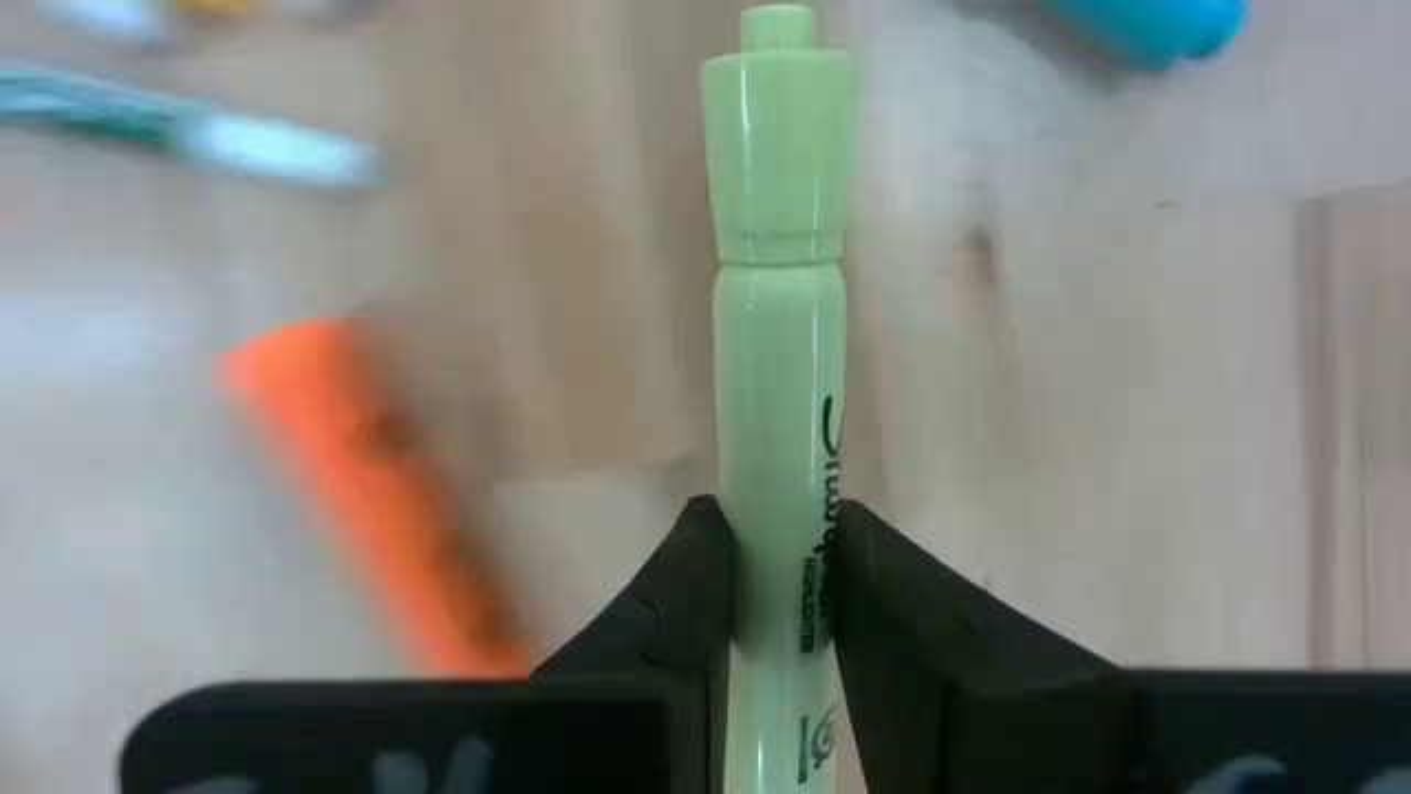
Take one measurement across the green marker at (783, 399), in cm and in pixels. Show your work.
Actual size: about 1.5 cm
Edge pixels: (717, 399), (843, 399)
Apparent size = 843 - 717 = 126 px
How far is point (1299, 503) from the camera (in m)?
0.134
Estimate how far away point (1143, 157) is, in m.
0.123
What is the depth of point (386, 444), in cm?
14.3
